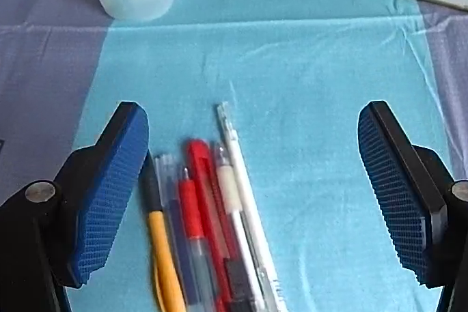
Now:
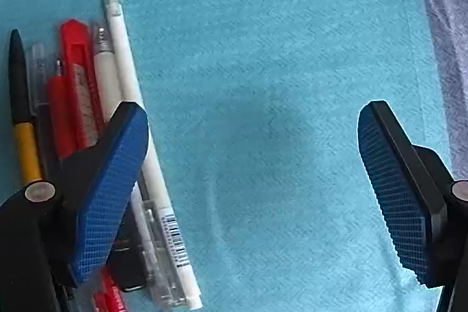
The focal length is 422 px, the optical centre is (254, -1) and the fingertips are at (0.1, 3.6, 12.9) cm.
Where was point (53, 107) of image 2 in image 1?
[183, 203]
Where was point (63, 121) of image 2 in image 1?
[193, 214]
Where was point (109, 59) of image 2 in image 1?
[229, 171]
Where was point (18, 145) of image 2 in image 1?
[150, 227]
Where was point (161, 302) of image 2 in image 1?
out of view
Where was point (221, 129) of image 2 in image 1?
[310, 221]
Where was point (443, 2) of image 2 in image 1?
[460, 141]
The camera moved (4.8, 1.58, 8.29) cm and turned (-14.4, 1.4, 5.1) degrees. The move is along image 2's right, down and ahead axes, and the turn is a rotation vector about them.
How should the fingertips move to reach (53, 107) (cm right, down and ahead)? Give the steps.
Same point in image 1: (183, 203)
Lens distortion: too large to triangulate
Depth by eye ≈ 16.3 cm
Right of the camera ≈ -8.7 cm
Down from the camera ≈ 4.7 cm
Offset = (right, down, depth) - fingertips = (-8.7, 4.7, 16.3) - (0.1, 3.6, 12.9) = (-8.8, 1.1, 3.4) cm
Would the fingertips close on that exact spot? no
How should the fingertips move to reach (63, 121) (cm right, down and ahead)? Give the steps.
Same point in image 1: (193, 214)
Lens distortion: too large to triangulate
Depth by eye ≈ 15.9 cm
Right of the camera ≈ -8.0 cm
Down from the camera ≈ 5.1 cm
Offset = (right, down, depth) - fingertips = (-8.0, 5.1, 15.9) - (0.1, 3.6, 12.9) = (-8.1, 1.5, 3.0) cm
Would the fingertips close on that exact spot? no
